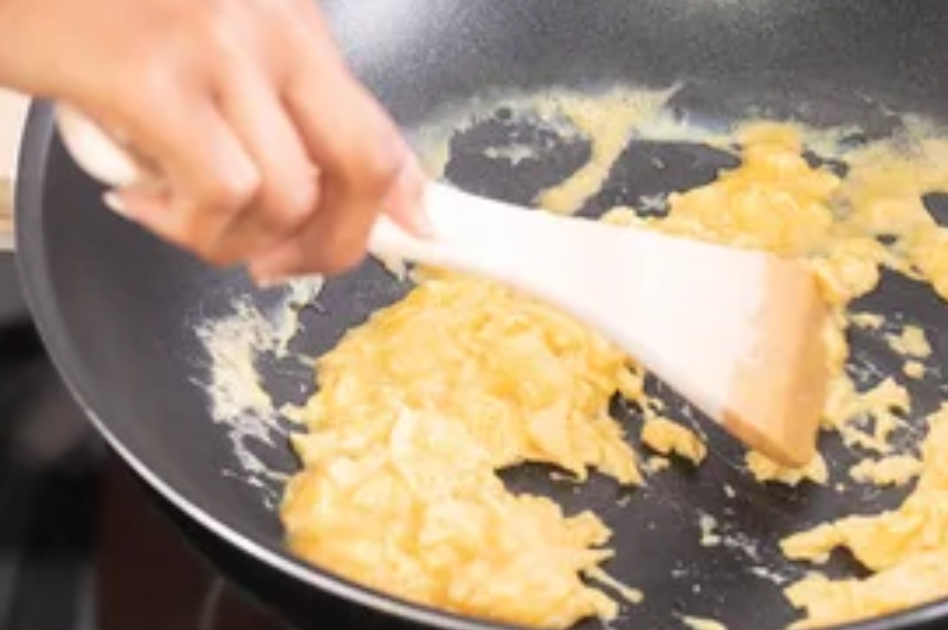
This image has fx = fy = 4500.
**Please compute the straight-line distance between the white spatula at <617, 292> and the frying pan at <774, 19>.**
14.1 centimeters

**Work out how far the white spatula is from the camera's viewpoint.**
95.8 centimeters

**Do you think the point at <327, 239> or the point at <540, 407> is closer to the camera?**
the point at <327, 239>

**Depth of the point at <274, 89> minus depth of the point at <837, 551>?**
-13.7 centimeters

